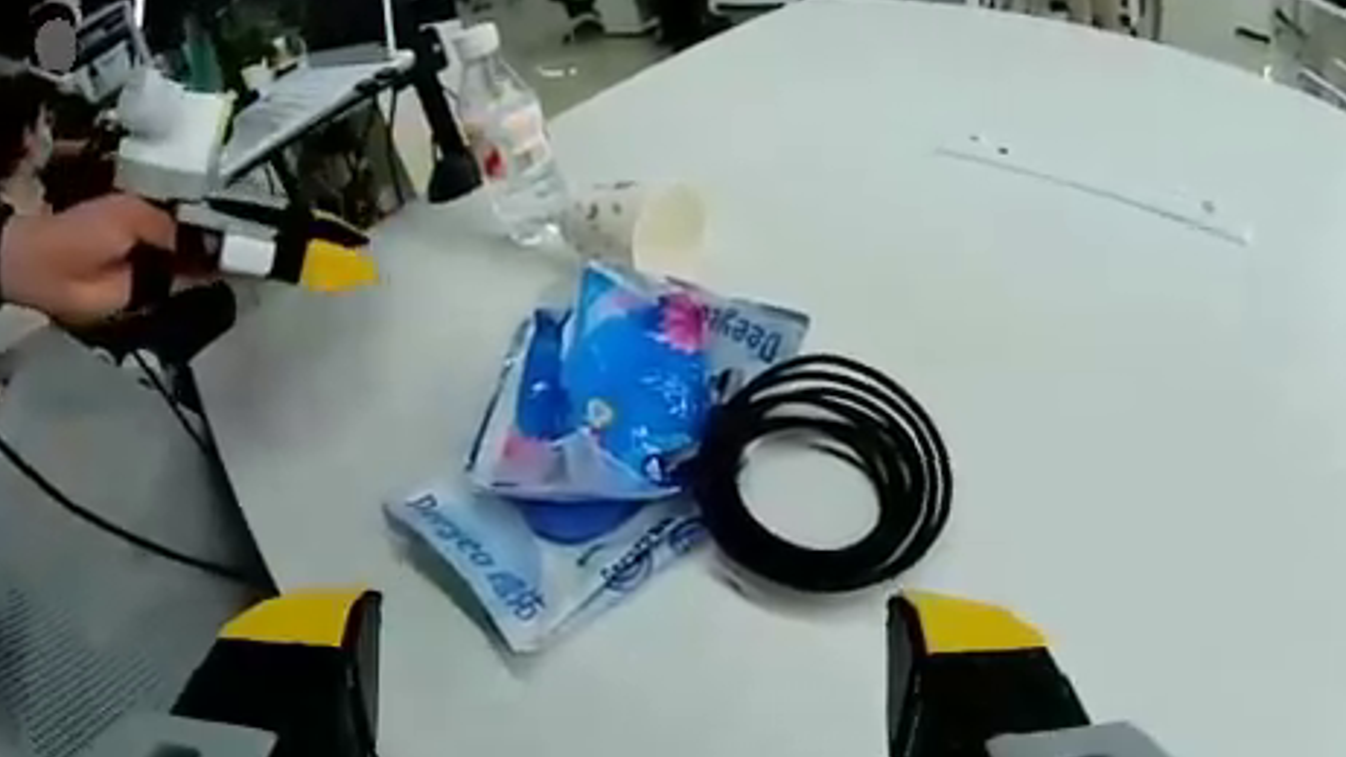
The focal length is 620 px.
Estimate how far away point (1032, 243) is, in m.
0.350
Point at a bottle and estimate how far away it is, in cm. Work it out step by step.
Position in the image: (502, 115)
Edges: (472, 147), (543, 119)
Size in the image = sqrt((543 - 472)**2 + (147 - 119)**2) = 76 px
Actual size ~ 5.6 cm
Distance from the camera = focal length * actual size / size in the image = 620 * 5.6 / 76 = 45.7 cm
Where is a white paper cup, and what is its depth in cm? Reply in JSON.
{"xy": [642, 228], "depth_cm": 37.4}
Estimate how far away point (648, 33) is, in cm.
384.0
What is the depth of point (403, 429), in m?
0.353
